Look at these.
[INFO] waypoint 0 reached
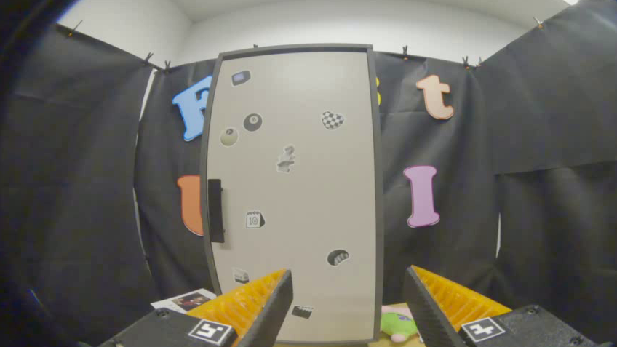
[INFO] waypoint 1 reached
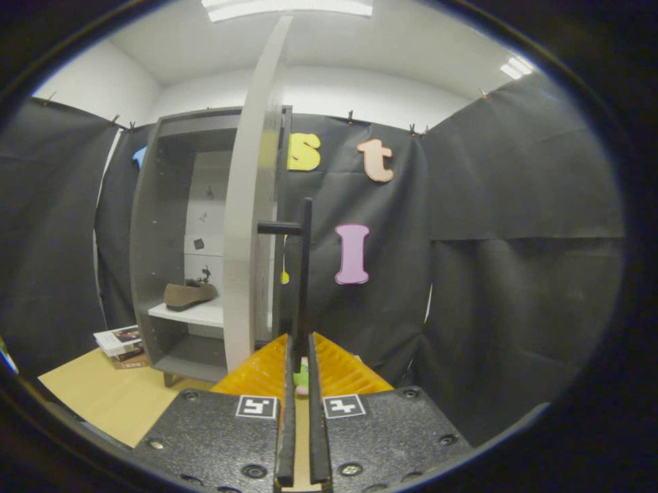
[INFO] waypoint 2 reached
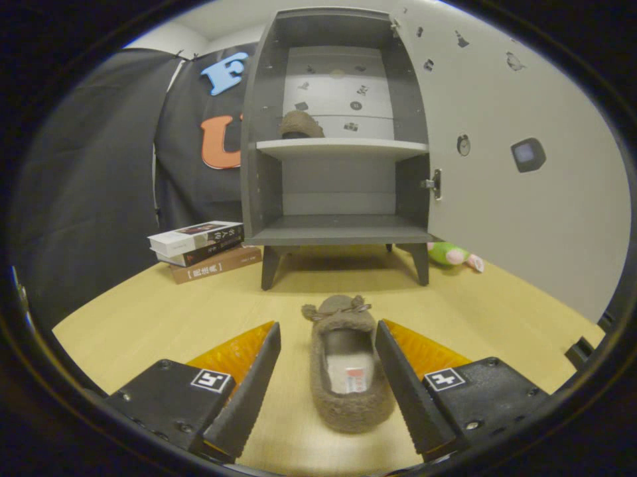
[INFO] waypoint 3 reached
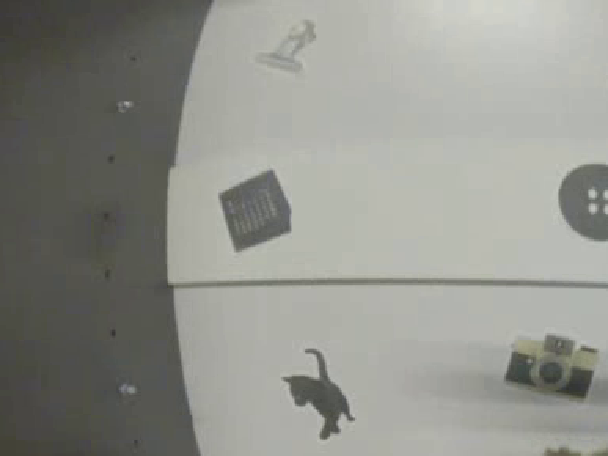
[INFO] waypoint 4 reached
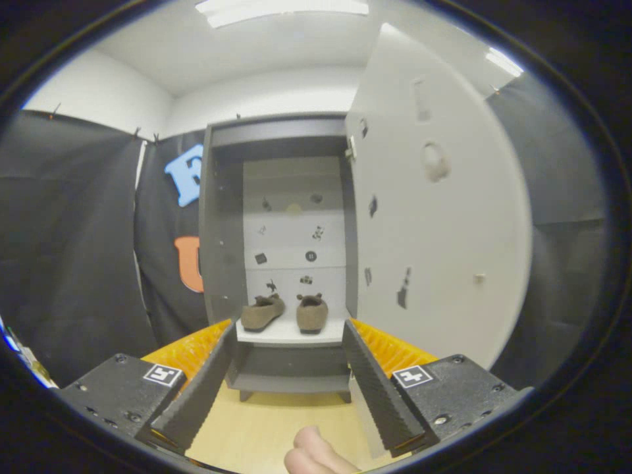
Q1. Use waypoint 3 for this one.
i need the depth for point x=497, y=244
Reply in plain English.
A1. The distance from the camera to point x=497, y=244 is 22.3 cm.

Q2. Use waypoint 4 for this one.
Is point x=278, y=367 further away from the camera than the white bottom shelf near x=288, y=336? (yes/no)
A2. Yes

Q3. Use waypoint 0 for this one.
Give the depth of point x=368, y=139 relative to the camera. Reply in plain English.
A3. Point x=368, y=139 lies at roughly 47.6 cm from the camera.

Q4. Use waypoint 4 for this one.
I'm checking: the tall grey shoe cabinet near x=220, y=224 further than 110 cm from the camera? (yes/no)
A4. No

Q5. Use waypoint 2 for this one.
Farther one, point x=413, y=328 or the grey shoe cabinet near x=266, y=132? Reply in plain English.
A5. Depth comparison of point x=413, y=328 and the grey shoe cabinet near x=266, y=132: the farther is the grey shoe cabinet near x=266, y=132.

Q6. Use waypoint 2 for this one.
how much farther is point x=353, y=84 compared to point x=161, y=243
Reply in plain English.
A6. Relative to point x=161, y=243, point x=353, y=84 is further back by 10.7 cm.

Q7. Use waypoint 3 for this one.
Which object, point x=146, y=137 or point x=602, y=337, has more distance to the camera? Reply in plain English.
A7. Out of point x=146, y=137 and point x=602, y=337, the one further from the camera is point x=146, y=137.

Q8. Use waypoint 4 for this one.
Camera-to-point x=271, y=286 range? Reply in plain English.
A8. Point x=271, y=286 lies at roughly 71.7 cm from the camera.

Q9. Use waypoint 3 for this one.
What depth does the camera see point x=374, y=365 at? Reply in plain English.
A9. The camera depth at point x=374, y=365 is 24.4 cm.

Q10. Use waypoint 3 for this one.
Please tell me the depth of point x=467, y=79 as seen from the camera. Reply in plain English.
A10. The distance between the camera and point x=467, y=79 comes out to 23.8 cm.

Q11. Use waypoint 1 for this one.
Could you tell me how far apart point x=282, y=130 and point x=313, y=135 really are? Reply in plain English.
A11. The distance separating point x=282, y=130 and point x=313, y=135 is roughly 66.6 cm.

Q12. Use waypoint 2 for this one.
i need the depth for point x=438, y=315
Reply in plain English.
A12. The photo places point x=438, y=315 at a depth of 31.5 cm.

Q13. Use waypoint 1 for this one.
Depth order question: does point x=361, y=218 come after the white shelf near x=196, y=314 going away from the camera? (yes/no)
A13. Yes

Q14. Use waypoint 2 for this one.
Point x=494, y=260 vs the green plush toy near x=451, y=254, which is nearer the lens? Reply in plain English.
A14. Between point x=494, y=260 and the green plush toy near x=451, y=254, the one that comes first in depth is point x=494, y=260.

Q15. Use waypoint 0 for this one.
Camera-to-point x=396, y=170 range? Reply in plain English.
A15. The camera sees point x=396, y=170 at a depth of 110.4 cm.

